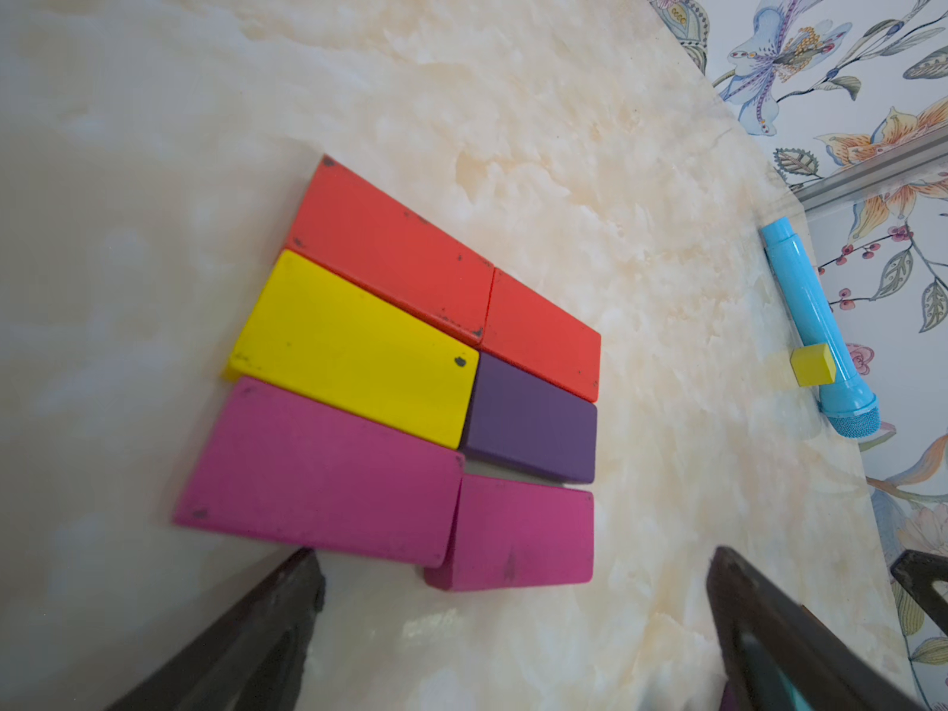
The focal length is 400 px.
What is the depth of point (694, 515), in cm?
22.0
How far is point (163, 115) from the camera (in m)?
0.096
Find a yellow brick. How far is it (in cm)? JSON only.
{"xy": [326, 342], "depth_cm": 9.7}
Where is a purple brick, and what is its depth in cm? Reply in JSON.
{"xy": [531, 425], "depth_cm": 13.6}
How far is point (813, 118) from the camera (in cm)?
53.4
